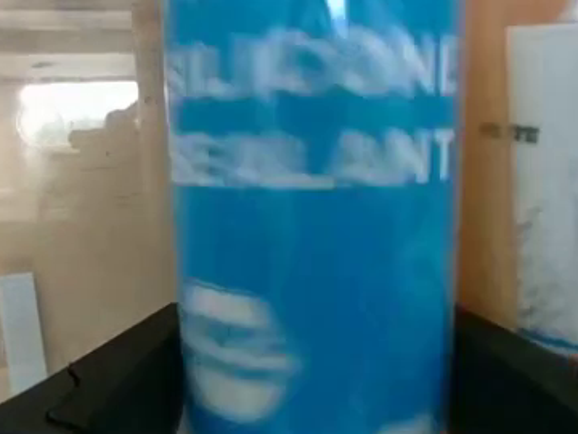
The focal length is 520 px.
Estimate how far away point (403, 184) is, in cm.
7.1
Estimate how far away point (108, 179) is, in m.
0.136
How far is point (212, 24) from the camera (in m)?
0.068
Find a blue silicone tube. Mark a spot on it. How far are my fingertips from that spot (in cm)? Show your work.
Where the fingertips would meet: at (312, 326), depth ≈ 11.0 cm
Blue silicone tube: at (307, 232), depth ≈ 7.1 cm
Forward = object depth − fingertip depth = 7.1 − 11.0 = -3.9 cm
Right of the fingertips ≈ -0.4 cm
Down from the fingertips ≈ -1.9 cm
Total distance = √(forward² + right² + down²) = √((-3.9)² + (-0.4)² + (-1.9)²) = 4.4 cm
